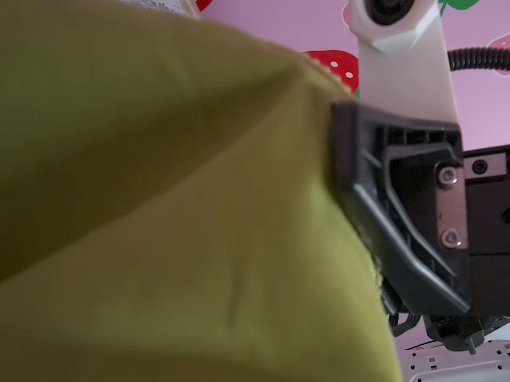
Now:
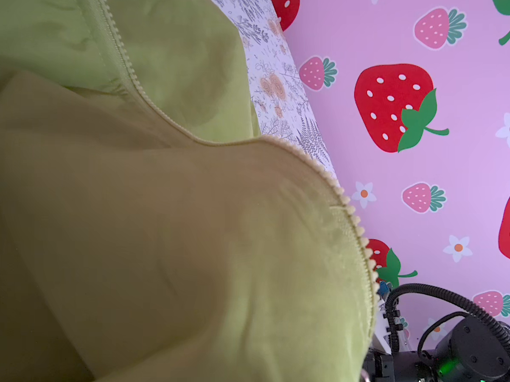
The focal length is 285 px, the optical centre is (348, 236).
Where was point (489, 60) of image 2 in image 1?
hidden
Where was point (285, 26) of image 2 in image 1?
[203, 5]
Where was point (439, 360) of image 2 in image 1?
moved
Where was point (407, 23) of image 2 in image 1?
[335, 7]
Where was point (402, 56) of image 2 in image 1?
[333, 42]
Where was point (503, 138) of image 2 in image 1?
hidden
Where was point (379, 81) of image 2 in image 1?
hidden
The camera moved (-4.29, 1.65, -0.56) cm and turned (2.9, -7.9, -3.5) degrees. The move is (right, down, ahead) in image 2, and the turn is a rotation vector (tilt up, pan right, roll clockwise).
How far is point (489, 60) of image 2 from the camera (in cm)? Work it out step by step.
In image 1: hidden, so can't triangulate
Depth ≈ 55.4 cm
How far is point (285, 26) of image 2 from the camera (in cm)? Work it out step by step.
In image 1: (203, 5)
Lens distortion: small, but non-square pixels can throw off triangulation
Depth ≈ 66.2 cm
